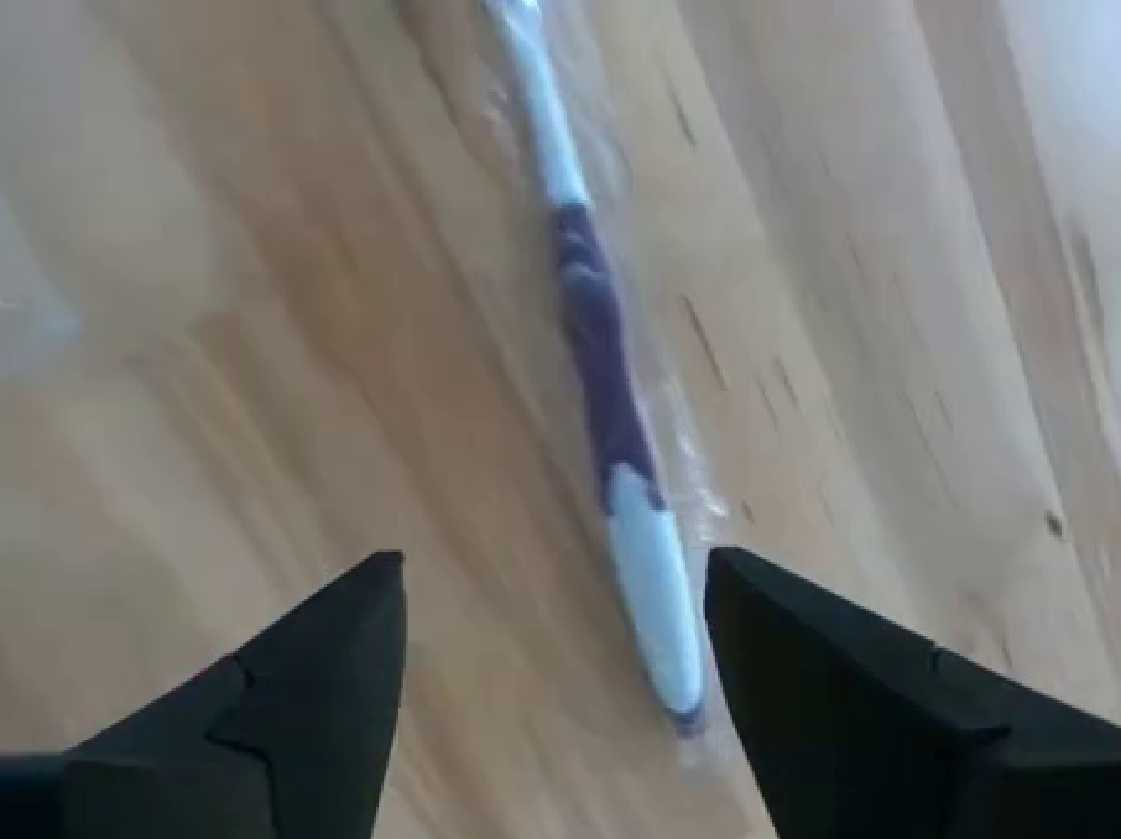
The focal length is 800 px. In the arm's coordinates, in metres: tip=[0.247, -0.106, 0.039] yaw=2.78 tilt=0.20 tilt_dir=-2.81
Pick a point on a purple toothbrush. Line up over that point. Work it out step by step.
Purple toothbrush: pixel (617, 392)
Spot straight below the gripper: (504, 469)
Error right in the picture ≈ 0.023 m
Error up in the picture ≈ 0.015 m
Picture right, in the arm's axes = (cos(yaw), sin(yaw)) = (cos(2.78), sin(2.78)) = (-0.935, 0.354)
Picture up, in the arm's axes = (-sin(yaw), cos(yaw)) = (-0.354, -0.935)
Move = error right × picture right + error up × picture up = 0.023 × (-0.935, 0.354) + 0.015 × (-0.354, -0.935) = (-0.027, -0.006) m
Target = tip + move = (0.247, -0.106) + (-0.027, -0.006) = (0.220, -0.112) m
Length of the move = √((-0.027)² + (-0.006)²) = 0.028 m
Lined up already (within 0.02 m)? 0.028 ≥ 0.02, so no
